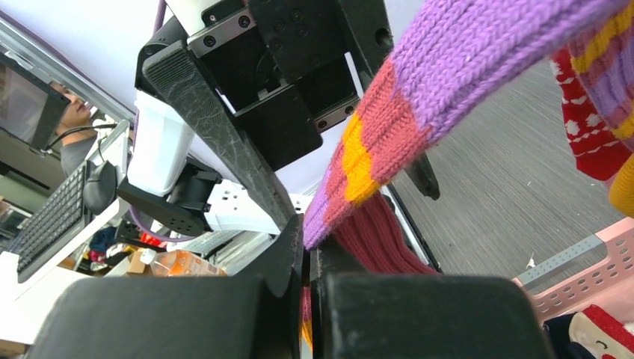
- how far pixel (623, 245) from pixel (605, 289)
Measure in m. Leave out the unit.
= 0.064
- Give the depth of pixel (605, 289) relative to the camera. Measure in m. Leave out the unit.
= 0.333
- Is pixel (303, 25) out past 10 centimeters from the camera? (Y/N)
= Y
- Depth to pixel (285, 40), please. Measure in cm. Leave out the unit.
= 15.9
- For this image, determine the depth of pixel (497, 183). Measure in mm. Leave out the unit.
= 489
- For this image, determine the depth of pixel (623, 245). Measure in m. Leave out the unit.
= 0.299
